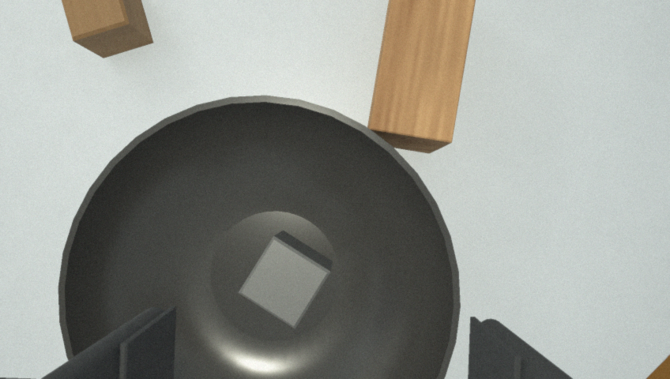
Does the camera see the cube at (287, 278) from a shorter distance than the bowl at (220, 219)? -> yep
Please tell me the depth of the surface at (434, 135) as seen from the camera. Round it. -> 18 cm
Please report the distance between the lens and the block at (420, 73). Round it. -> 18 cm
the camera and the surface at (366, 137) more than 30 cm apart? -> nope
The surface at (385, 72) is how far from the camera? Round it. -> 18 cm
